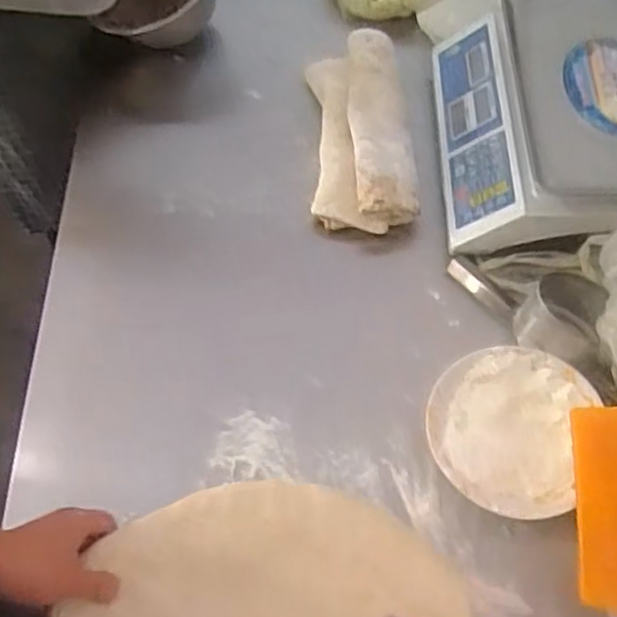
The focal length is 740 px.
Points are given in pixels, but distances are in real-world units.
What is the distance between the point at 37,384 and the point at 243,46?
56.0 centimetres

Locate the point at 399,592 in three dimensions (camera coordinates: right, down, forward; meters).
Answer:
(0.080, 0.249, 0.647)

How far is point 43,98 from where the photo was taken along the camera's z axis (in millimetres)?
1097

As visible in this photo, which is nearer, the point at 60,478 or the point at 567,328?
the point at 567,328

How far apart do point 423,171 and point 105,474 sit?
565 mm

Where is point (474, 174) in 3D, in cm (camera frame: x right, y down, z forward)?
(18.9, -15.2, 84.5)

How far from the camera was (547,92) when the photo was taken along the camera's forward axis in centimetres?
82.9

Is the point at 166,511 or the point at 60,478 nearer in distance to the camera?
the point at 166,511

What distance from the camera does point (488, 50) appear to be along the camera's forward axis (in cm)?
90.0

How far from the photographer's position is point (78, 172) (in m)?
1.171

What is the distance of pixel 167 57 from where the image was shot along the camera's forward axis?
106.0 centimetres

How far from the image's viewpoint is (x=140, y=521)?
27.30 inches

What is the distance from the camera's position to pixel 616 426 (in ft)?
2.033

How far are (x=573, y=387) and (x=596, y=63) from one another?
36.4 cm

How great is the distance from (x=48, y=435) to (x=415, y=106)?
640 millimetres

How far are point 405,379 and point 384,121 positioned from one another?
32.1cm

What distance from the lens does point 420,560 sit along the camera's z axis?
67.0 centimetres

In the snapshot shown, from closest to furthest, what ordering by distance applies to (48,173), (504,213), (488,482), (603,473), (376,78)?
1. (603,473)
2. (488,482)
3. (504,213)
4. (376,78)
5. (48,173)

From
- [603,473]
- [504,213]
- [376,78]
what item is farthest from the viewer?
[376,78]

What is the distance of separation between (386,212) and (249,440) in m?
0.303

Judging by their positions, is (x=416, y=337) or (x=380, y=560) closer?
(x=380, y=560)

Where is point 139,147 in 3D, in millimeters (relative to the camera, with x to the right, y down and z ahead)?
(-258, -247, 1154)

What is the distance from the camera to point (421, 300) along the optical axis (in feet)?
2.728
